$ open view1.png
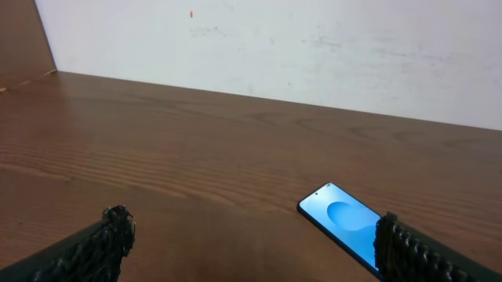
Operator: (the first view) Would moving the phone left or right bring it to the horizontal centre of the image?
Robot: Left
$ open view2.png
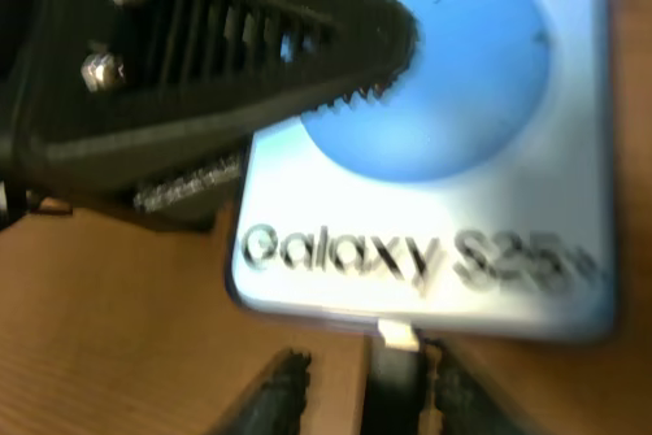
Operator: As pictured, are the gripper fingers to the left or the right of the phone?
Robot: Left
